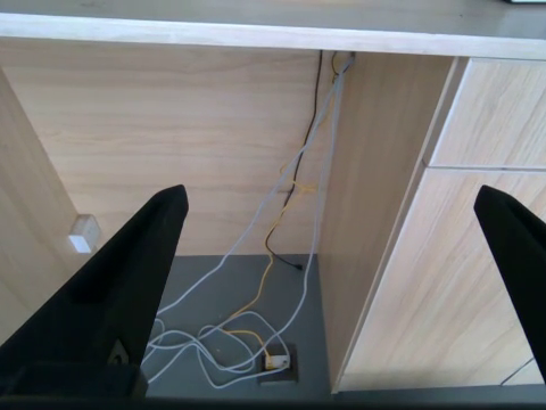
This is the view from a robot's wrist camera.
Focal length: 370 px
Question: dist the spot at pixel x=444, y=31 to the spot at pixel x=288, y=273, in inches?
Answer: 38.9 in

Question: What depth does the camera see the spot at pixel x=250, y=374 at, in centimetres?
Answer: 104.5 cm

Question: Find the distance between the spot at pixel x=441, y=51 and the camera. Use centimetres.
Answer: 31.7 cm

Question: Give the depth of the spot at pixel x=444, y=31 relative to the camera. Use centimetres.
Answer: 31.4 cm

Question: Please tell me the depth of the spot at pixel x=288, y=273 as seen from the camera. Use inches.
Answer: 48.3 in

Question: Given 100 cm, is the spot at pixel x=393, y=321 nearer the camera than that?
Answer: yes

